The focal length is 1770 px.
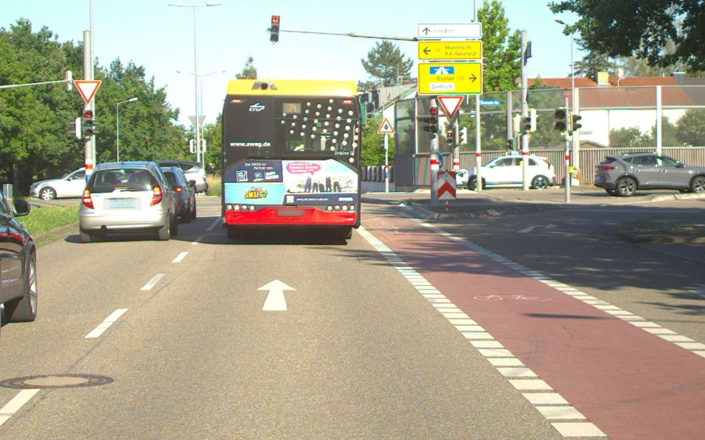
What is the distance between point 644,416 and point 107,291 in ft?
37.7

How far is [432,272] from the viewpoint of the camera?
2542cm

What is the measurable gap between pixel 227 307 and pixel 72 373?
6.00m

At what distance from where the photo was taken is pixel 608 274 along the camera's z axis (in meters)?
25.6

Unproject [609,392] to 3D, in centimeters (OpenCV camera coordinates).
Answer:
(175, 116, 1212)

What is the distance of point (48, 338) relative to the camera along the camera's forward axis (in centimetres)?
1548

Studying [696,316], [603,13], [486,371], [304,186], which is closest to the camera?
[486,371]

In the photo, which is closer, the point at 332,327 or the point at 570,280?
the point at 332,327

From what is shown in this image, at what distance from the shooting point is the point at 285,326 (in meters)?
16.8

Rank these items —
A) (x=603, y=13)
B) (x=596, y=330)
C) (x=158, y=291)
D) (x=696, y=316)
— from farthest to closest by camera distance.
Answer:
(x=603, y=13)
(x=158, y=291)
(x=696, y=316)
(x=596, y=330)

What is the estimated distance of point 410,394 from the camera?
38.9 feet

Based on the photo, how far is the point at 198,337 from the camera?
50.9 feet

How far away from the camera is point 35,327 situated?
16808 millimetres

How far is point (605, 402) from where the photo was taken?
11521 millimetres

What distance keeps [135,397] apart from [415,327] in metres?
5.65

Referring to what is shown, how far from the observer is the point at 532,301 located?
2036cm

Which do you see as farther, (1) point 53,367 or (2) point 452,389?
(1) point 53,367

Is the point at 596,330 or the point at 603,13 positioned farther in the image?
the point at 603,13

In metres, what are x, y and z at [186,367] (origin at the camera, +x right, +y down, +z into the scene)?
(-1.23, 1.09, 13.22)

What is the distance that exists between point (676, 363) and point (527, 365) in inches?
49.3

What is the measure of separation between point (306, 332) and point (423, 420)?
557 centimetres

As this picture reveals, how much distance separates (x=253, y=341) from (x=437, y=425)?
4.75 m

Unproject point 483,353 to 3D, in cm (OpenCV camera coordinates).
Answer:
(106, 109, 1453)
